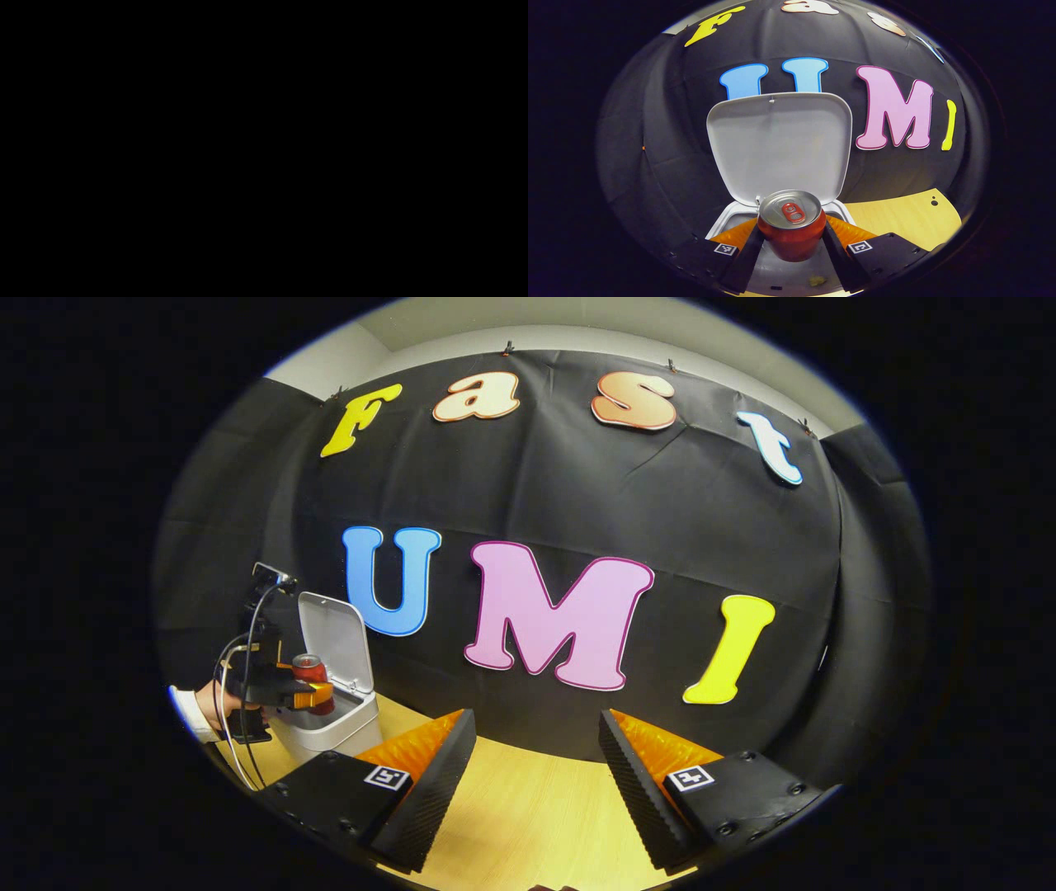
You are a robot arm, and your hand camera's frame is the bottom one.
### Could you check if the bin @ 334,731 is closer to the camera than 100 millimetres? (yes/no)
No

### How far is the bin @ 334,731 to the spot at 375,547? No need to be exact. Use a full sentence.
A string stretched from the bin @ 334,731 to the spot at 375,547 would measure 496 millimetres.

### Please determine how far apart the spot at 616,548 and the spot at 712,558 are. No need to be exact. Use a full sentence.
From the spot at 616,548 to the spot at 712,558 it is 204 millimetres.

### Distance from camera to the spot at 623,461: does it exceed 600 millimetres? (yes/no)
No

